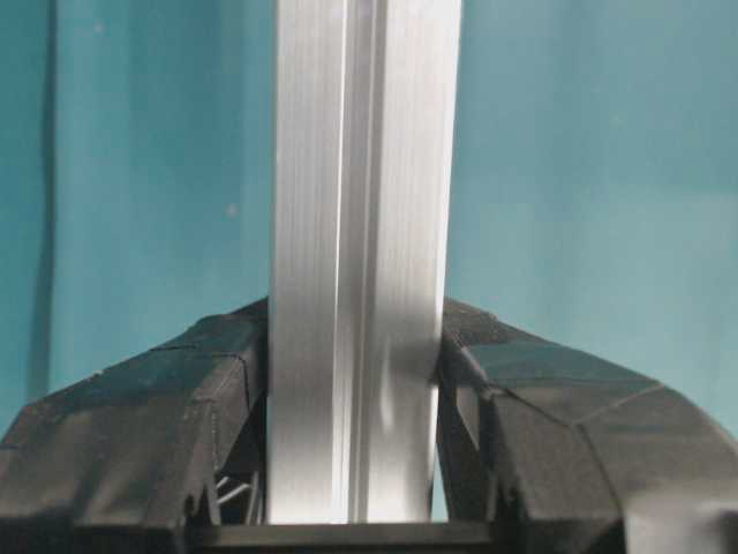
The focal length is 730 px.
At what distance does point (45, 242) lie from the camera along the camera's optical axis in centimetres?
34.2

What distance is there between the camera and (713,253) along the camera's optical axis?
34.9cm

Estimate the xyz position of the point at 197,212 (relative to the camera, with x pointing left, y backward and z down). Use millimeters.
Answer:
(75, -349, -28)

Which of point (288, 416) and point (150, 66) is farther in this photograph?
point (150, 66)

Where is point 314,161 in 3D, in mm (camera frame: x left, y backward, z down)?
(7, -120, -18)

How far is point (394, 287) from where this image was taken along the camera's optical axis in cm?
12.3

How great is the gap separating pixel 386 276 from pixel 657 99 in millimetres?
270

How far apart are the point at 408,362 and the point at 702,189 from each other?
27.5cm

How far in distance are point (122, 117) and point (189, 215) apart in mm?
54

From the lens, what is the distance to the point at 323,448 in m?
0.126

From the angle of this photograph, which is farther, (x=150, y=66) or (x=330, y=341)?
(x=150, y=66)

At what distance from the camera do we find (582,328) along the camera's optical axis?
14.25 inches

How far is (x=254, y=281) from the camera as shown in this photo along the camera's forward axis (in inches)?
13.91

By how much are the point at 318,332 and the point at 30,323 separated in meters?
0.267

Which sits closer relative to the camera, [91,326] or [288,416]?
[288,416]

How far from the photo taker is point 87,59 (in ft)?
1.091

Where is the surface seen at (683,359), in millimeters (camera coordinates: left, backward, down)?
(-160, -358, 43)

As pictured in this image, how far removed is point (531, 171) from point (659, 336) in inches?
4.03

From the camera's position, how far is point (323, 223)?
0.121 metres

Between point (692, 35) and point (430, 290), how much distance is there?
280mm

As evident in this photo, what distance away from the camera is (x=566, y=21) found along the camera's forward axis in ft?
1.106
